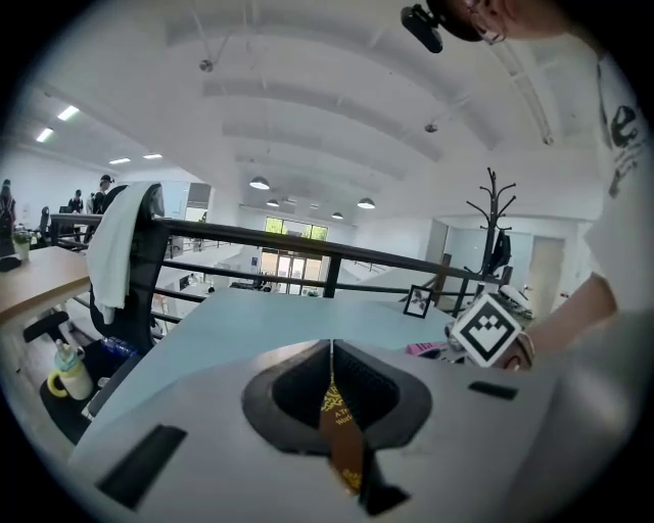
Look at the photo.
> Tell me if point (341, 121) is farther away than point (306, 161). Return a boolean.
false
> Between point (265, 140) and point (467, 275), which is at greater depth?
point (265, 140)
> Report the point-to-point distance between point (467, 275) and point (306, 161).
Roughly 16.4 feet.
> Find the distance between point (342, 226) and the camera.
I'd say 23.3 feet.
> At what distance from the camera does point (308, 163) appear?
Its depth is about 14.6 feet.
> From this vantage point, how far off is point (342, 390)?
0.3 feet, roughly.
> Could you tell me how far apart point (308, 163) and point (342, 226) really are?
I'd say 10.9 feet.
